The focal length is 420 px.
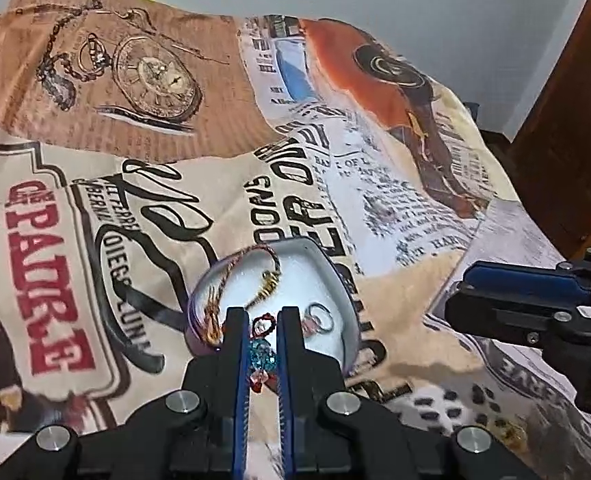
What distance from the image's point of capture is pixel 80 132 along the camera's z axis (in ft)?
1.28

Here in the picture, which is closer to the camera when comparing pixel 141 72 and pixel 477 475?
pixel 477 475

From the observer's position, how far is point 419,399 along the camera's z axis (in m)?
0.22

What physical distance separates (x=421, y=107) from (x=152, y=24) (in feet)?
1.48

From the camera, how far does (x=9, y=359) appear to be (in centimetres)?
18.2

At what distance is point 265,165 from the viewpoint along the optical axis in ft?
1.19

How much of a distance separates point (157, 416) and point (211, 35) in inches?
26.99

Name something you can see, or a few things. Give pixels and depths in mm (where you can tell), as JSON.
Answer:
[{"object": "small ring", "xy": [317, 314]}, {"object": "purple heart-shaped box", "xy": [333, 281], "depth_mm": 265}]

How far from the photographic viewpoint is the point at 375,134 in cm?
49.4

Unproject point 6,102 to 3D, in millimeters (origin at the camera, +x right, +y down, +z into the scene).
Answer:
(-295, -139, 339)

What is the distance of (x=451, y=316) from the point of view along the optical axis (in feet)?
0.52

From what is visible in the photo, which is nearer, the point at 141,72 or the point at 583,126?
the point at 141,72

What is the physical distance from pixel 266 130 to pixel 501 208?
0.31 metres

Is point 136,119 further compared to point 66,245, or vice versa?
point 136,119

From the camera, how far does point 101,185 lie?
30.3 cm

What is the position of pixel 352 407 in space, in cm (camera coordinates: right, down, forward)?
(1.2, 3.3, 7.9)

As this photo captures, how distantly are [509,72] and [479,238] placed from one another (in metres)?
1.92

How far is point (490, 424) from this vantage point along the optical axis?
21.6 centimetres
